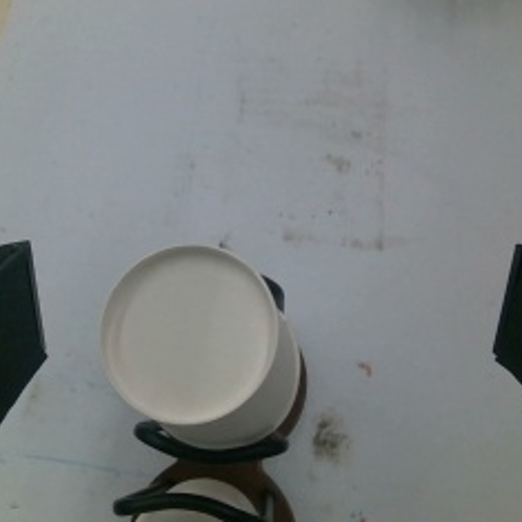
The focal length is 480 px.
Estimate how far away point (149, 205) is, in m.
0.384
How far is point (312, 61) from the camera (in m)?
0.423
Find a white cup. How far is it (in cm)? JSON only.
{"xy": [196, 338], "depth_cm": 14.9}
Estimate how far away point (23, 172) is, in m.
0.406
